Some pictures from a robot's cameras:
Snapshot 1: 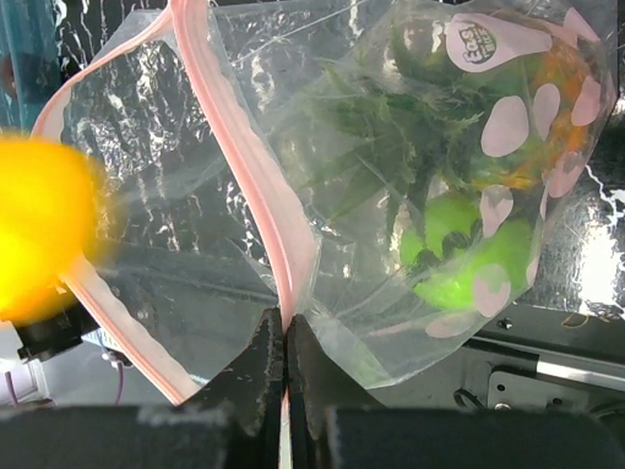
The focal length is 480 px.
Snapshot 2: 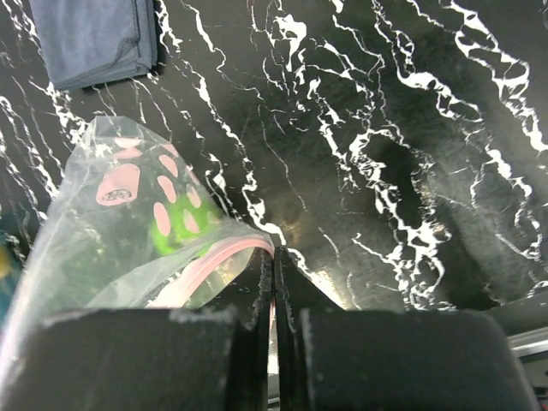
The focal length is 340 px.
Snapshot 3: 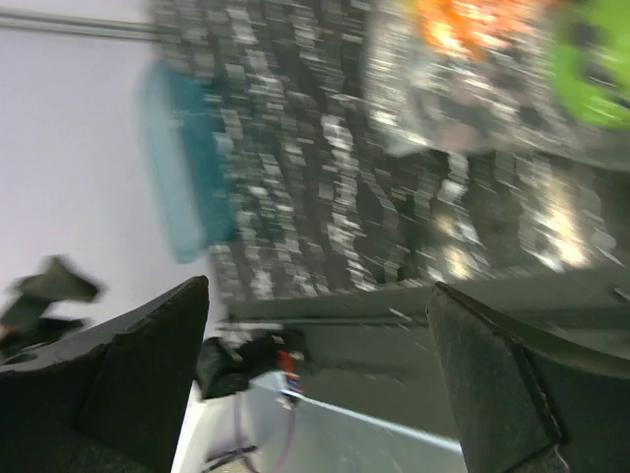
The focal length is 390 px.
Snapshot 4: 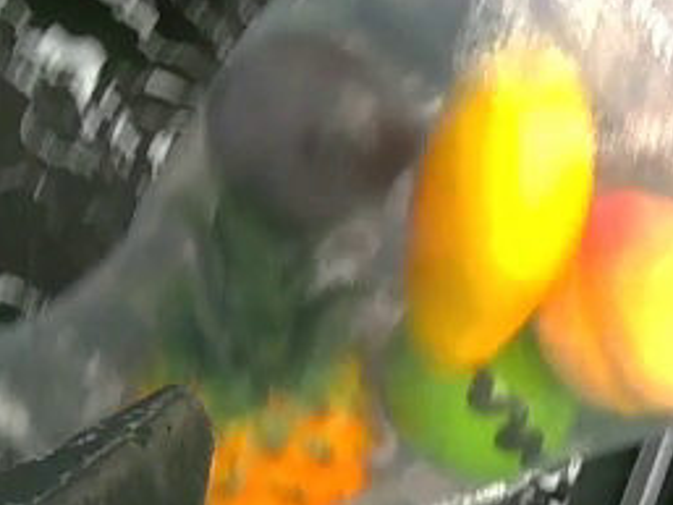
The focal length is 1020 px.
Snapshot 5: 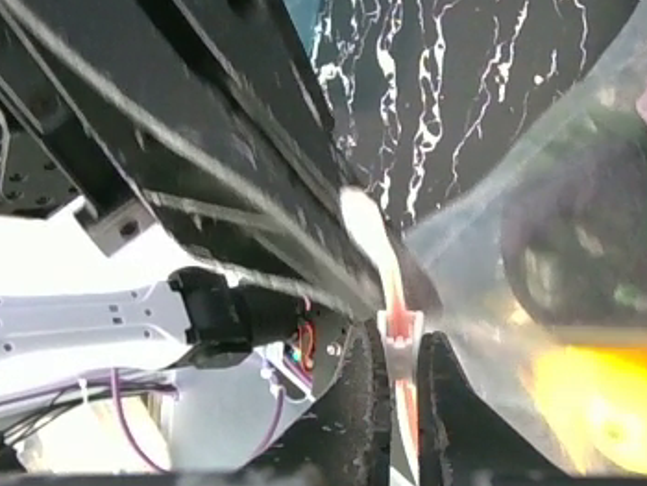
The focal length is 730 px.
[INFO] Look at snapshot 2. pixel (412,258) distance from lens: 35 centimeters
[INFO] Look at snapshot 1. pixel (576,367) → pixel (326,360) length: 33 centimeters
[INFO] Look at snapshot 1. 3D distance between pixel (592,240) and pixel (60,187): 33 centimeters
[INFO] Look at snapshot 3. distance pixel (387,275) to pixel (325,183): 13 centimeters
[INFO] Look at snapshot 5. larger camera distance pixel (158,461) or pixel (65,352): Pixel (158,461)
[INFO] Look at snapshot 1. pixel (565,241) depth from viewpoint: 34 centimeters
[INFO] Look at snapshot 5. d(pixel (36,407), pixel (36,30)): 90 centimeters
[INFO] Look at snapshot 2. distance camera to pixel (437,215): 33 centimeters
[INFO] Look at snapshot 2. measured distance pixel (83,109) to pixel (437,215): 49 centimeters
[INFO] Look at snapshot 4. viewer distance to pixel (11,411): 45 centimeters
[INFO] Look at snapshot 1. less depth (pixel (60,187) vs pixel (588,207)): Pixel (60,187)
